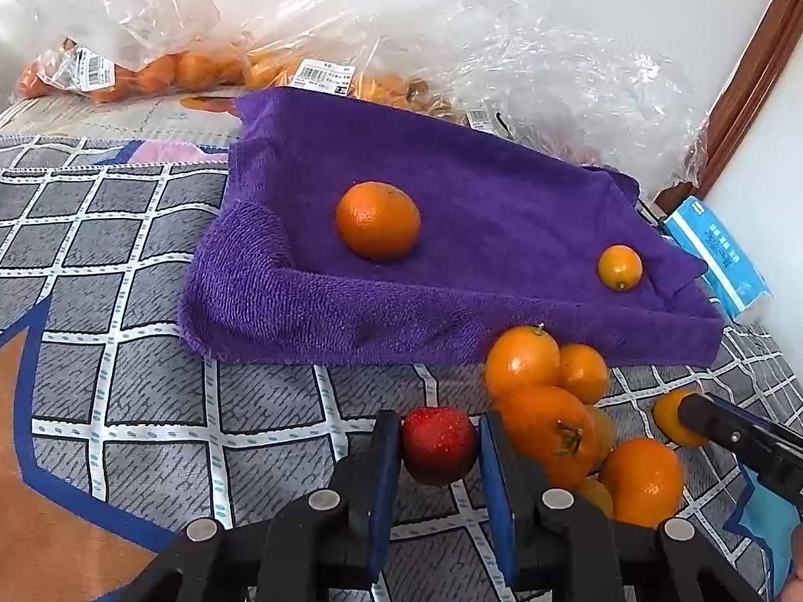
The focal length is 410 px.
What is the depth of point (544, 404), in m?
0.131
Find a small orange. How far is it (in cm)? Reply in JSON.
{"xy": [621, 268], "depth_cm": 26.9}
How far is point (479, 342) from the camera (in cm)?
16.5
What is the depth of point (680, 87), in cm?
30.0
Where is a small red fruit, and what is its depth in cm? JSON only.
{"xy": [440, 442], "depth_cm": 10.9}
